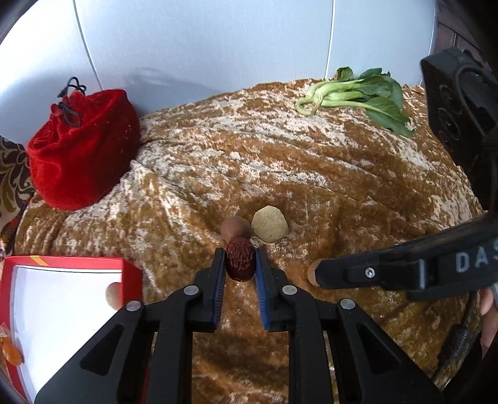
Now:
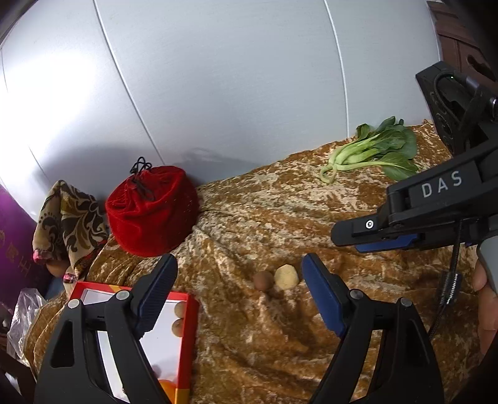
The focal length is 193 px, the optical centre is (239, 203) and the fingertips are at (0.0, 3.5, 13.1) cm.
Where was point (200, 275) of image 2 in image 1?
[140, 228]
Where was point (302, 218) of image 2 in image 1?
[283, 145]
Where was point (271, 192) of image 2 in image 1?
[236, 118]
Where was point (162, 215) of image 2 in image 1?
[88, 144]
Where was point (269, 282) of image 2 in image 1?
[244, 232]
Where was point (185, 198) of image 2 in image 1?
[121, 122]
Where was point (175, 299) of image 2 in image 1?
[107, 269]
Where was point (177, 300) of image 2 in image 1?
[109, 270]
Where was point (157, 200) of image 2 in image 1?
[84, 124]
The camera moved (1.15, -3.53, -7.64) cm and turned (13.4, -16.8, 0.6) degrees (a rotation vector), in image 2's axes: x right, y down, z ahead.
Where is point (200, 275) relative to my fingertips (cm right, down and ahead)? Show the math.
In image 1: (140, 228)
Lens distortion: too large to triangulate
Depth by eye ≈ 24.0 cm
Right of the camera ≈ -5.3 cm
Down from the camera ≈ 9.6 cm
From the fingertips = (right, down, depth) - fingertips = (-5.3, 9.6, 24.0) - (0.0, 3.5, 13.1) = (-5.3, 6.1, 10.9) cm
Would closing now pinch that exact spot? no
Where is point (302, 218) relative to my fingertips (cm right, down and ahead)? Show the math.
In image 1: (283, 145)
Lens distortion: small
Corrected for the turn = (283, 145) rotated by (-13.4, 16.8, -0.6) degrees = (345, 187)
Shift in x = 345 - 302 = 43 px
Pixels from centre = 345 - 239 = 106 px
Depth = (focal length × move right - pixels from centre × move ahead) / shift = (193 × 1.15 - 106 × (-7.64)) / 43 = (221.95 - (-809.84)) / 43 = 1031.79 / 43 = 24.0 cm
Right of the camera ≈ 8.1 cm
Down from the camera ≈ 1.9 cm
From the fingertips = (right, down, depth) - fingertips = (8.1, 1.9, 24.0) - (0.0, 3.5, 13.1) = (8.1, -1.6, 10.9) cm
Would closing now pinch that exact spot? no
